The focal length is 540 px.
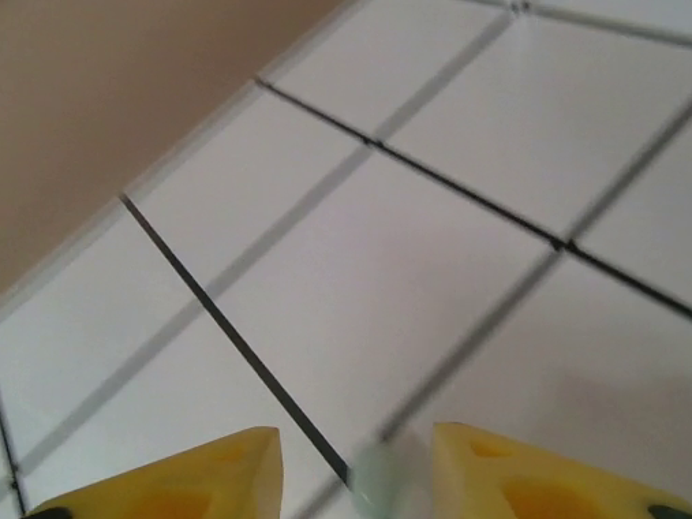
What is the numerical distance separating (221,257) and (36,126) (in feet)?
0.56

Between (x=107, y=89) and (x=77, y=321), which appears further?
(x=107, y=89)

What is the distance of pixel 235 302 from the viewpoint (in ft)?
0.72

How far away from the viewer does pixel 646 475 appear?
0.13 meters

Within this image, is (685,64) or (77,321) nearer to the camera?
(685,64)

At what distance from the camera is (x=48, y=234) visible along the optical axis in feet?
1.00

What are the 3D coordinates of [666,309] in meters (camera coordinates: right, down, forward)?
(0.091, 0.014, 0.152)

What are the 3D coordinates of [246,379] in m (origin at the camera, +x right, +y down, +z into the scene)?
(-0.036, 0.043, 0.195)

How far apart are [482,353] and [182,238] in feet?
0.51

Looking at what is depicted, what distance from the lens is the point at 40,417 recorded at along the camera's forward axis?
22.4cm

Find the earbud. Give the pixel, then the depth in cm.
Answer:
[380, 481], 15.6 cm

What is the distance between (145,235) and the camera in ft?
0.88

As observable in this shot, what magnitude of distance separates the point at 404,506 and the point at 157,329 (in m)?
0.13

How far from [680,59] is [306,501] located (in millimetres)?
206

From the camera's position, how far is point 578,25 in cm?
23.3

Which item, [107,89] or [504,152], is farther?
[107,89]

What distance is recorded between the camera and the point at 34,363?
0.803 feet

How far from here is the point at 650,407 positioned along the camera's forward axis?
14.0 centimetres
